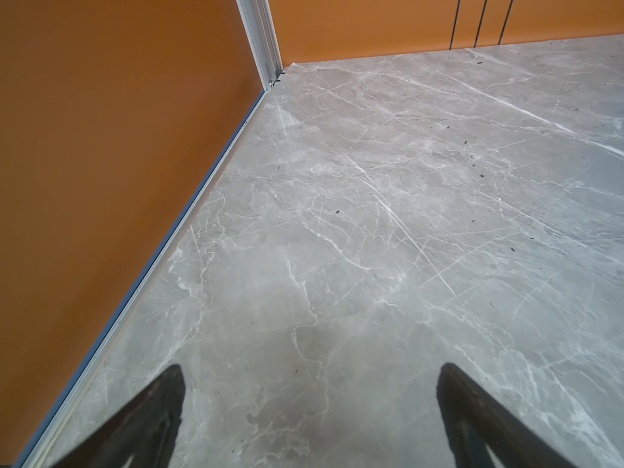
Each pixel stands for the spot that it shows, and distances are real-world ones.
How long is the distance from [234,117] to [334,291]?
1.274 feet

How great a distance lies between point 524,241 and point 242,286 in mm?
243

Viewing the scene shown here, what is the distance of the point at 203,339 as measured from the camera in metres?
0.22

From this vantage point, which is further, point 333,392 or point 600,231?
point 600,231

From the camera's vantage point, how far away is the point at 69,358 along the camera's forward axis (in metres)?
0.26

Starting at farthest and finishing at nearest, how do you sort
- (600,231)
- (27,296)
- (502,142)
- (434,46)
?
(434,46) > (502,142) > (27,296) > (600,231)

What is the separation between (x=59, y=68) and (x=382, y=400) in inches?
14.55

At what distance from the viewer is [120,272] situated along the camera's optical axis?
11.98 inches

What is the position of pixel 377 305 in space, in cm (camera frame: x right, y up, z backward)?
(5.1, -5.3, -20.7)

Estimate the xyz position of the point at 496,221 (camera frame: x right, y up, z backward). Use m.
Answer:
(0.161, 0.010, -0.228)

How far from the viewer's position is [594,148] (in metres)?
0.25

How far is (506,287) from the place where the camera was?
19.5cm

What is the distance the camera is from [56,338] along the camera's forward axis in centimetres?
25.3

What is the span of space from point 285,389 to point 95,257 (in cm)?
24.3

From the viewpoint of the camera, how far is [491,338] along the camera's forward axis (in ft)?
0.59

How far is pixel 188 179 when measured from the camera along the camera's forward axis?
1.277ft

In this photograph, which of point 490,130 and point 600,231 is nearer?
point 600,231

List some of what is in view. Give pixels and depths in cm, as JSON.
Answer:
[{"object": "orange wall", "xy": [89, 162], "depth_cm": 26.6}]
